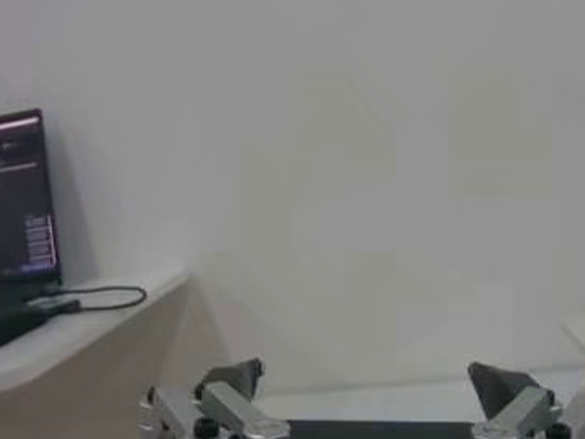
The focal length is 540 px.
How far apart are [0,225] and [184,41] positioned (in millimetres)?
380

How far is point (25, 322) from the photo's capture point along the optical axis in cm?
59.3

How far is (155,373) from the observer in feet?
2.75

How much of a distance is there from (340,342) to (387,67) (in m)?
0.38

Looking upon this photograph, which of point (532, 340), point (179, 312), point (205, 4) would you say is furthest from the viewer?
point (179, 312)

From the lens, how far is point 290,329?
771 mm

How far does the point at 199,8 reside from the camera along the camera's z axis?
760 mm

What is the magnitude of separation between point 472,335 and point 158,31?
60.6 cm

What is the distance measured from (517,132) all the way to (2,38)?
2.480ft

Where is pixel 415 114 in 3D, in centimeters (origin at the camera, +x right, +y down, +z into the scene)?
(16.2, -13.7, 69.5)

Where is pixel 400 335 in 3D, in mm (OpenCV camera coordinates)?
(151, 161, 728)

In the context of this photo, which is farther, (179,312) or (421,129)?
(179,312)

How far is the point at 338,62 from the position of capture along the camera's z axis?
715mm

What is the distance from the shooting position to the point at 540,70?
2.128 ft

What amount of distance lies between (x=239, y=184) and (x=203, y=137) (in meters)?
0.08

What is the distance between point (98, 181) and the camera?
2.717ft

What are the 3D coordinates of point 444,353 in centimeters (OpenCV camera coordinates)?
(21.0, 18.5, 71.4)

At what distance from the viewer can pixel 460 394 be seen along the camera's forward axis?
661 mm

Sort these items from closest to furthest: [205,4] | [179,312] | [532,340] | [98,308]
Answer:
1. [98,308]
2. [532,340]
3. [205,4]
4. [179,312]

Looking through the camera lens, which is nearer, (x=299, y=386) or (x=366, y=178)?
(x=366, y=178)

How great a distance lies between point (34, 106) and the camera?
0.84 meters

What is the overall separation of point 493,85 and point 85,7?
582 mm

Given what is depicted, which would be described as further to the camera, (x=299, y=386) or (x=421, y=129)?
(x=299, y=386)
